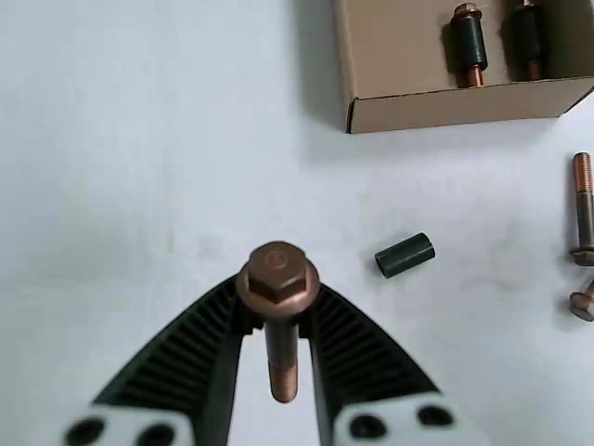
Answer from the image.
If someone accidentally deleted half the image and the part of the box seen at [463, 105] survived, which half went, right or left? Left
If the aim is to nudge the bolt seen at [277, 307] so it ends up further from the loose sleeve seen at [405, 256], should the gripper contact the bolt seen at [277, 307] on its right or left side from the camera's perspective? Right
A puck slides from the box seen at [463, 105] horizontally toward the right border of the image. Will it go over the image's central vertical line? No
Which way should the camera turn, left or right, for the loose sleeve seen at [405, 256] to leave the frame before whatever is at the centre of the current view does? Left
